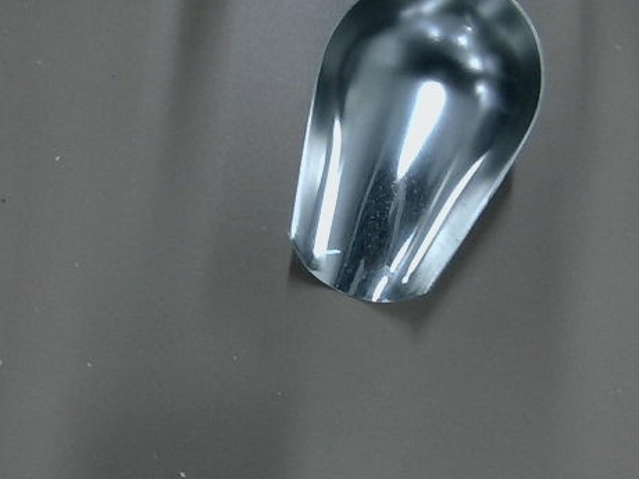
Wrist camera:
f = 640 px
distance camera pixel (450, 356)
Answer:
Pixel (450, 356) sits about 11.9 inches away.
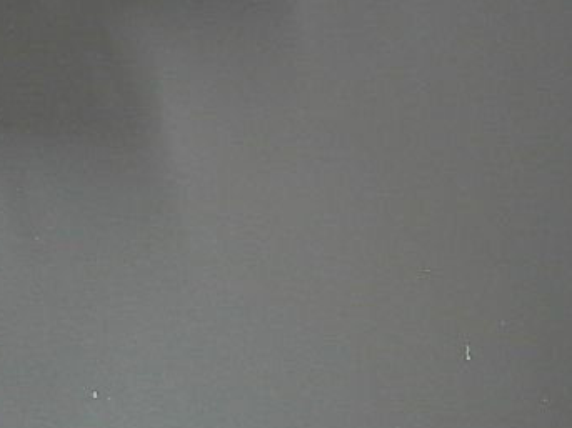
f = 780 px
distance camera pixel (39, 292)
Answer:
Pixel (39, 292) sits about 15.6 inches away.
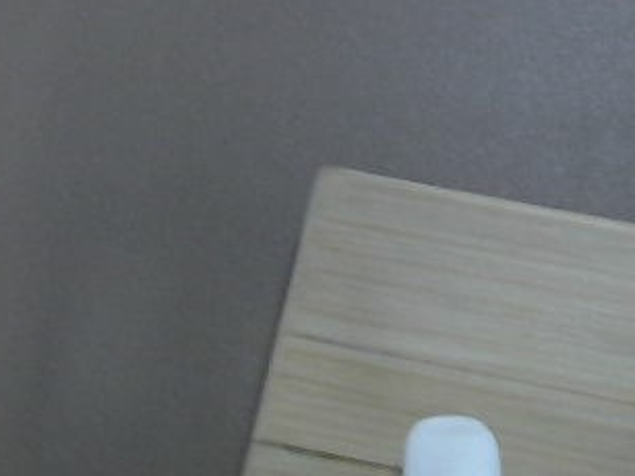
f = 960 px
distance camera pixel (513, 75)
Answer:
Pixel (513, 75) sits about 9.5 inches away.
